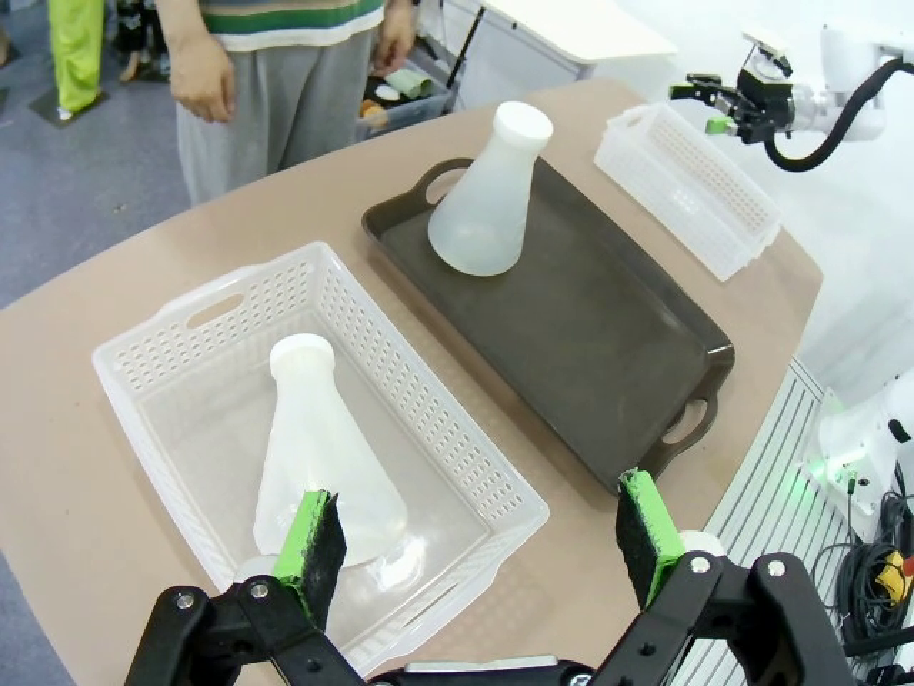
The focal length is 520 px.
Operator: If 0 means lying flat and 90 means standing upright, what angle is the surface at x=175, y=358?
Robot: 82°.
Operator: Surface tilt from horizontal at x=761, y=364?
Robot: 0°.
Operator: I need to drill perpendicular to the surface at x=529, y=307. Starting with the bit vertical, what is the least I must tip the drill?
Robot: 1°.
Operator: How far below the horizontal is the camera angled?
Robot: 55°.
